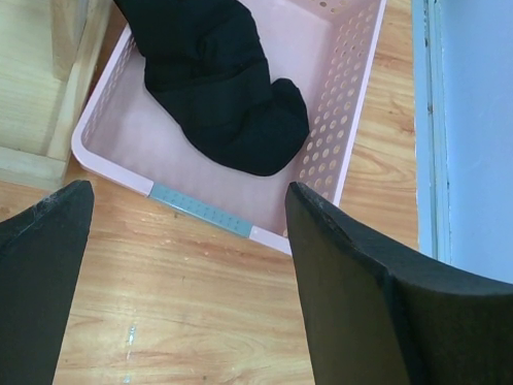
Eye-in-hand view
Sideways distance, fingertips to the pink basket at pixel (317, 8) (cm)? A rough figure will do. Leave out the unit. Use signs: + is right. -> +13
Find the depth of the pink basket at pixel (317, 8). Use cm. A rough figure will do. Leave out the unit. -> 50
